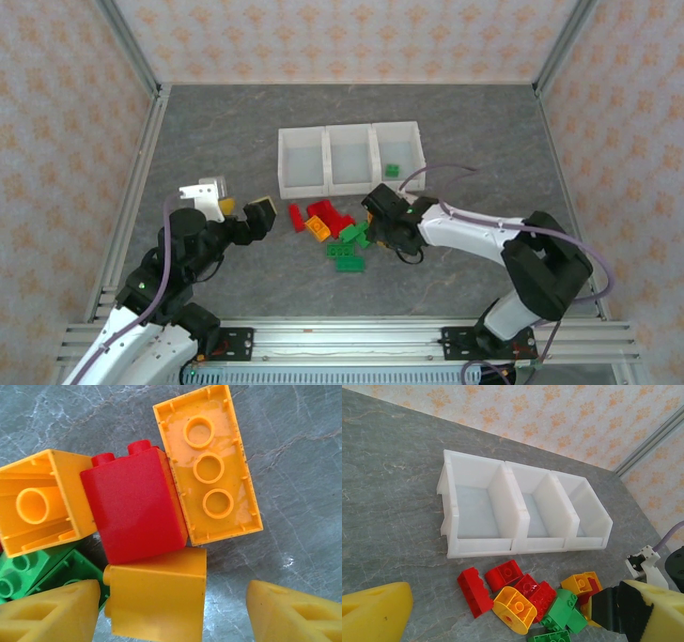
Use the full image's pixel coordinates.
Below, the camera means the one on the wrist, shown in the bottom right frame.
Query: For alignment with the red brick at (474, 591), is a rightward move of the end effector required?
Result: No
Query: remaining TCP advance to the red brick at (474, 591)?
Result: 14.5 cm
